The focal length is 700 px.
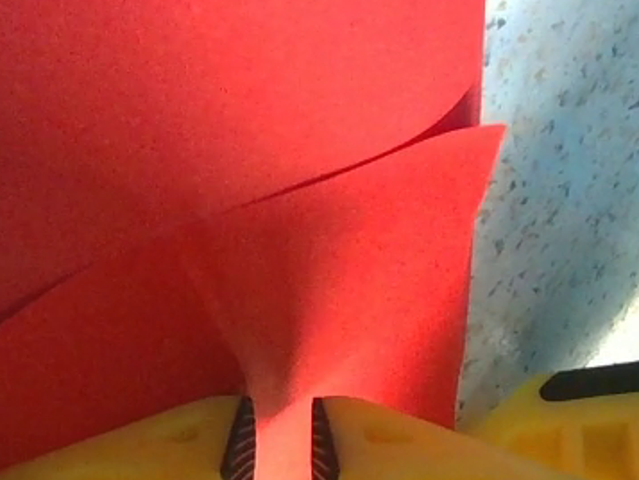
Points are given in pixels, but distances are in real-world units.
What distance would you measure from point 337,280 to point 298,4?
0.04 metres

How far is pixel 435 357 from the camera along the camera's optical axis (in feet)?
0.40

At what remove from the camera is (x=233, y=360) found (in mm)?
89

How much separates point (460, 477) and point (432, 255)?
0.137 feet

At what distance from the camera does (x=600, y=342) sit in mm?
171

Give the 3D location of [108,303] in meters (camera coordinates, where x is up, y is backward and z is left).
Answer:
(-0.007, -0.073, 0.022)

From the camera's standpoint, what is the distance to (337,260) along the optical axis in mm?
94

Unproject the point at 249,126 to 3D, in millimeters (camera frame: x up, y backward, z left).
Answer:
(12, -75, 8)

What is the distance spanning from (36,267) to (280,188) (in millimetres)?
29

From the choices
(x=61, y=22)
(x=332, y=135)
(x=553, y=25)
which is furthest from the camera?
(x=553, y=25)

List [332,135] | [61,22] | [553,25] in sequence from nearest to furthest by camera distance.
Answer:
[61,22]
[332,135]
[553,25]

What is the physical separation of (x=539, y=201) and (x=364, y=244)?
4.4cm

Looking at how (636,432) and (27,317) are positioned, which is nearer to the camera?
(27,317)

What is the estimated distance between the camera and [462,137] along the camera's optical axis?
101 millimetres

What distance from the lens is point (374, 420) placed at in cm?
8.3

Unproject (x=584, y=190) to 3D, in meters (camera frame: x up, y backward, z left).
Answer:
(0.010, -0.135, -0.050)

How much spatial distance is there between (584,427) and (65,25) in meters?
0.10

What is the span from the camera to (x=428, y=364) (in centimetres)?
12.1

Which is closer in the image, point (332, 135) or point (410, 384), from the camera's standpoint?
point (332, 135)

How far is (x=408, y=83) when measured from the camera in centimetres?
8.9

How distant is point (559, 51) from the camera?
110mm

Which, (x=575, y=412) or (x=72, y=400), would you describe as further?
(x=575, y=412)

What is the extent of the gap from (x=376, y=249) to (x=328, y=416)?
2.5 cm
